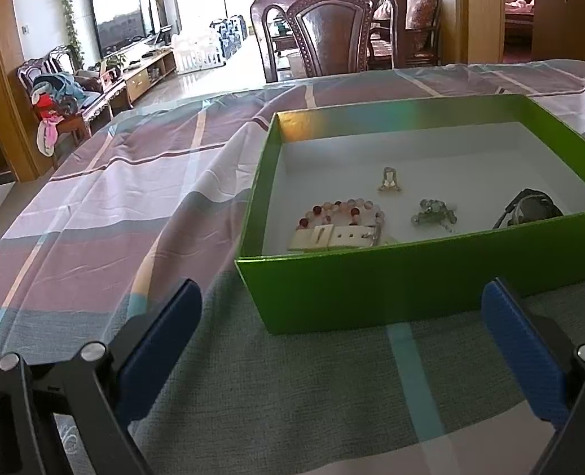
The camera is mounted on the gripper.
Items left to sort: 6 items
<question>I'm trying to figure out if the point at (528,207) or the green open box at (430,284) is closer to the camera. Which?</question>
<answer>green open box</answer>
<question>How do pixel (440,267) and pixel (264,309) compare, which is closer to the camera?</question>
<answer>pixel (440,267)</answer>
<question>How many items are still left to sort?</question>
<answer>There are 6 items left to sort.</answer>
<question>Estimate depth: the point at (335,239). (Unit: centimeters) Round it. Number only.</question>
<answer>20</answer>
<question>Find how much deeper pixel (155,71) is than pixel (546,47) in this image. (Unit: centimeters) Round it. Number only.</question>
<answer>174</answer>
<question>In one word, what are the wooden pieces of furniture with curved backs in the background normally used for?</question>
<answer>Sitting</answer>
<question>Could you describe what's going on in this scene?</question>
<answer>An open green box with a pale inside sits on a large cloth with broad grey, blue and pinkish bands, holding a few small items such as a loop of beads and something black. The two dark fingers of a gripper reach in from the lower corners. Behind it are wooden chairs and a cluttered surface by a bright window or doorway.</answer>
